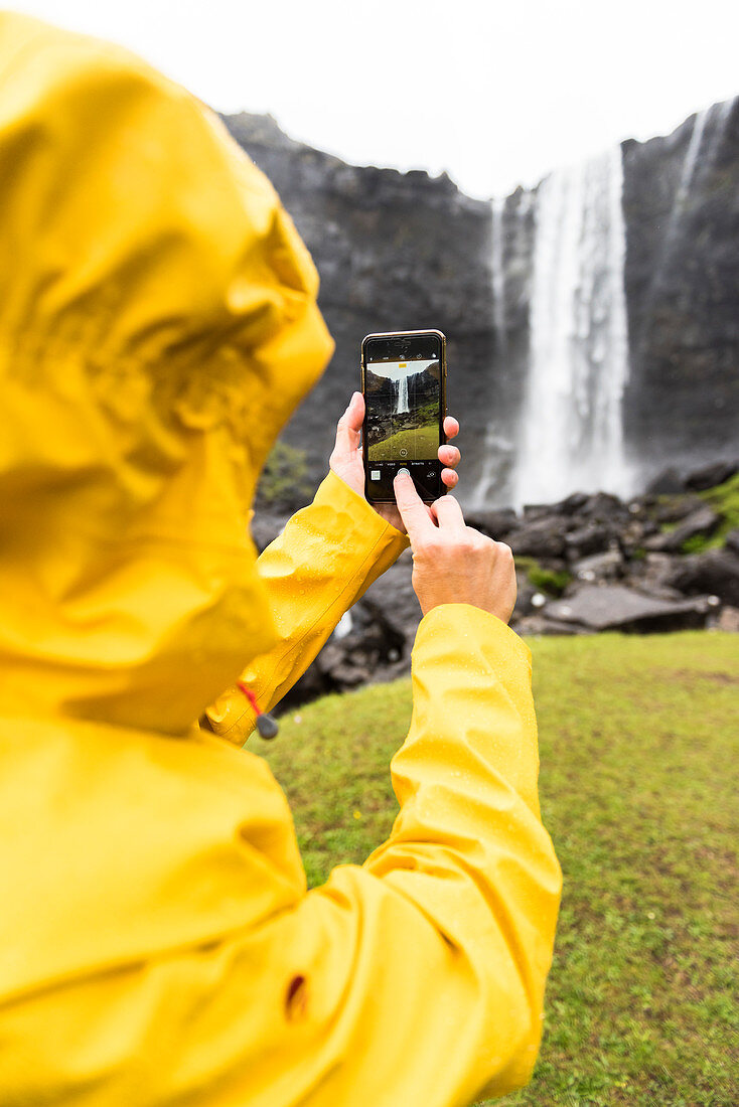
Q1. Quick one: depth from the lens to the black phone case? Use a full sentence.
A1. The camera sees the black phone case at a depth of 63.2 centimeters.

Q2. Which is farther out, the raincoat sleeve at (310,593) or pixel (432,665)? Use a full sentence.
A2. Checking the raincoat sleeve at (310,593) against pixel (432,665), the farther from the camera turns out to be the raincoat sleeve at (310,593).

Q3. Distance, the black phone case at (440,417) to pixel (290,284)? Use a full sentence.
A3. The segment joining the black phone case at (440,417) and pixel (290,284) has a length of 25.9 centimeters.

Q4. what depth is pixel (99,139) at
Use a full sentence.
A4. The camera's distance to pixel (99,139) comes out to 36.0 centimeters.

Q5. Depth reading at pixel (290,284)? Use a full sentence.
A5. The distance from the camera to pixel (290,284) is 39.5 centimeters.

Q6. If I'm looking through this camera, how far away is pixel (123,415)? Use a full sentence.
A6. The camera sees pixel (123,415) at a depth of 36.7 centimeters.

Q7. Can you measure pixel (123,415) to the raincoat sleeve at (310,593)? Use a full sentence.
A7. The real-world distance between pixel (123,415) and the raincoat sleeve at (310,593) is approximately 23.8 centimeters.

